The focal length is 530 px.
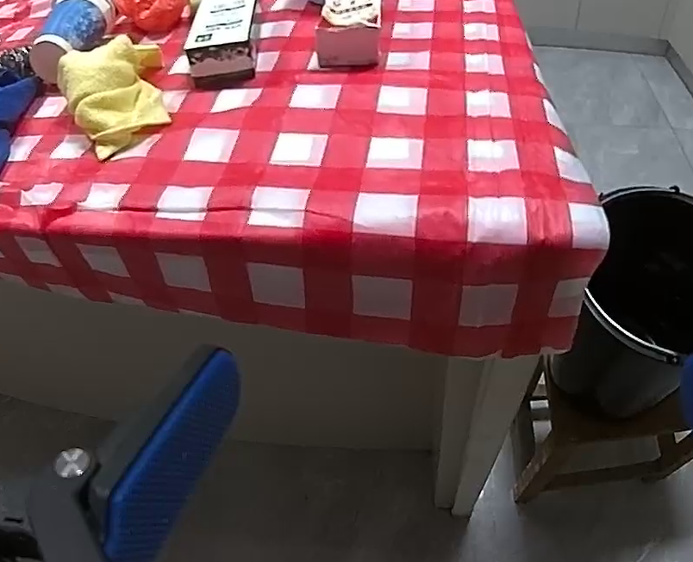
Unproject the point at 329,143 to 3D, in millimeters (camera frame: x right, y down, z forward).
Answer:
(-12, -89, 337)

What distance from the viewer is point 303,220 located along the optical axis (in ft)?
0.981

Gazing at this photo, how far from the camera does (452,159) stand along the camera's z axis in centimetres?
31.7

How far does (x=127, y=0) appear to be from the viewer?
456mm

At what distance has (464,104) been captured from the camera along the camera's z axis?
0.350 metres

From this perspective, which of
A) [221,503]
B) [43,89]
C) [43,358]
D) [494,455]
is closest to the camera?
[43,89]

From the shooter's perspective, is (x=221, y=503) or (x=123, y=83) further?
(x=221, y=503)

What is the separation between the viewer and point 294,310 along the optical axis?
331mm

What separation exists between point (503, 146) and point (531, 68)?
0.112 metres

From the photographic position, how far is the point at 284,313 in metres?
0.334

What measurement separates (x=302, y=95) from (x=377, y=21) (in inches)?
3.39

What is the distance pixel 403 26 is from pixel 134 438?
1.424 feet

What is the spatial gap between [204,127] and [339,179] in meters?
0.117

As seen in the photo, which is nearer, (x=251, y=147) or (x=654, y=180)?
(x=251, y=147)

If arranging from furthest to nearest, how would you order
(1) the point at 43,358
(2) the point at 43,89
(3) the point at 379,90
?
1. (1) the point at 43,358
2. (2) the point at 43,89
3. (3) the point at 379,90

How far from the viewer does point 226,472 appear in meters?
1.094

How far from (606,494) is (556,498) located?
0.111 metres

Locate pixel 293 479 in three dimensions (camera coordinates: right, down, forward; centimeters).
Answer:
(-12.7, 42.7, 107.5)

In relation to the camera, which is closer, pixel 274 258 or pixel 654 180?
pixel 274 258

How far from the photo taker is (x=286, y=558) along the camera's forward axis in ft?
3.203

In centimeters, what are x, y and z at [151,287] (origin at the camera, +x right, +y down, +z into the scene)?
(-13.5, 0.8, 34.5)

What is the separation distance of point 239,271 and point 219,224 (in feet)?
0.102

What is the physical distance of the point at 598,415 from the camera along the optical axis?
0.639 metres
